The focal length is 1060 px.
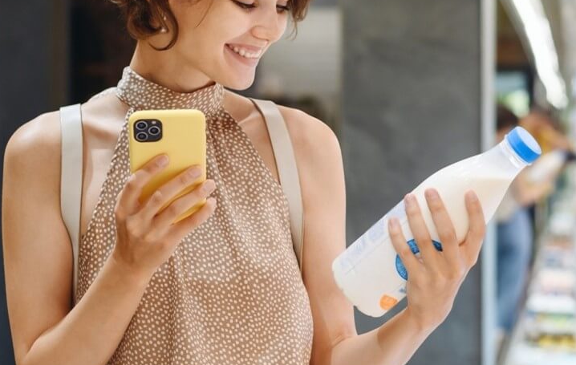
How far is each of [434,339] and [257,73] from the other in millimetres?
1551

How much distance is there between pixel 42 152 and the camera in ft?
4.29

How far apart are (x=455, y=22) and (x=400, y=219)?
2.99m

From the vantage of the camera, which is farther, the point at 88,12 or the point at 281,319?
the point at 88,12

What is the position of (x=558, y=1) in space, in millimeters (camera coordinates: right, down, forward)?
(1736, -1163, 6722)

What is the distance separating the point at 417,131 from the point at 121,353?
116 inches

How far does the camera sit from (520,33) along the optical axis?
7.64 m

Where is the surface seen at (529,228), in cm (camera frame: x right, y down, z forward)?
(168, 32, 732)

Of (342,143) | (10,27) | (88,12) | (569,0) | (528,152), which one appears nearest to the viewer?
(528,152)

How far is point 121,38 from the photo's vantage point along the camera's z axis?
16.6ft

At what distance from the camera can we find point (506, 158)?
4.17 feet

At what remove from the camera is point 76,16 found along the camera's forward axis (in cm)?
514

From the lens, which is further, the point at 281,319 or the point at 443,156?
the point at 443,156

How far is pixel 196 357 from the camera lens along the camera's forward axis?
1.24 meters

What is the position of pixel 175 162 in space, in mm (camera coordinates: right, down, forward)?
(-128, -23, 1205)

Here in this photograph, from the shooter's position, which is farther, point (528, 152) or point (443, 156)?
point (443, 156)

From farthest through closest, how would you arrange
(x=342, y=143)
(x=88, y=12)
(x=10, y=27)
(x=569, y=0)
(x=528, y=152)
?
(x=569, y=0), (x=88, y=12), (x=342, y=143), (x=10, y=27), (x=528, y=152)

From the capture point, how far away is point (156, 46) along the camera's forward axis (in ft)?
4.46

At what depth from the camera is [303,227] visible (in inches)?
55.0

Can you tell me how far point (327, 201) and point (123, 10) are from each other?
1.22 feet

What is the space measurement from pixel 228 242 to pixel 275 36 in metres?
0.27

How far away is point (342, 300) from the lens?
143 cm

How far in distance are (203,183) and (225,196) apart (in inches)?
6.1
